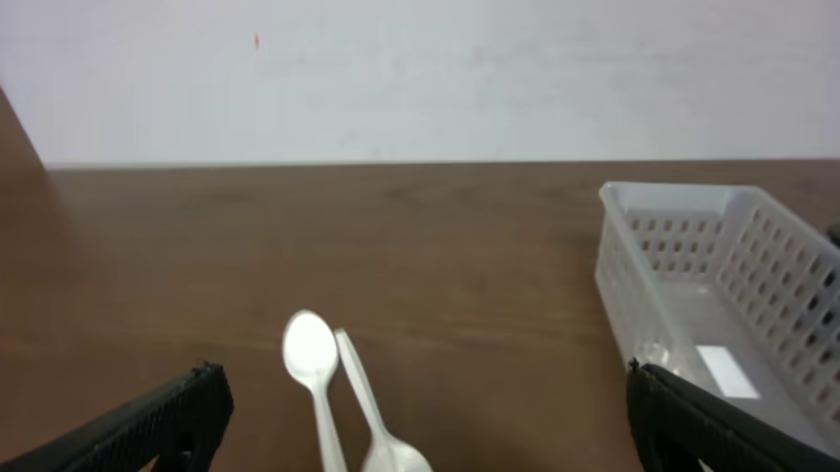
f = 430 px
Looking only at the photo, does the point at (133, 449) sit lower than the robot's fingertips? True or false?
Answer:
True.
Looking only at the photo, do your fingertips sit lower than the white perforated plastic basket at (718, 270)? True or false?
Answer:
True.
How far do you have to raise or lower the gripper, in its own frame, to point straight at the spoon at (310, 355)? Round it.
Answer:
For the arm to point straight at the spoon at (310, 355), its up/down shift in the tool frame is 14 cm down.
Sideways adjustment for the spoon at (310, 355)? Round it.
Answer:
8 cm to the left, roughly.
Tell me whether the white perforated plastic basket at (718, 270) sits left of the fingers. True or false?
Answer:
False.
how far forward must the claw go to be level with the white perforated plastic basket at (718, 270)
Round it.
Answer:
Still 24 cm.
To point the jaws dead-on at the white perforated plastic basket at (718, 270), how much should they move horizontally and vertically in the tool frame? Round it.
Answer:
You'd move 25 cm to the right and 11 cm down.
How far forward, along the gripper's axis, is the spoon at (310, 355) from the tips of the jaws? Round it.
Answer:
16 cm more.
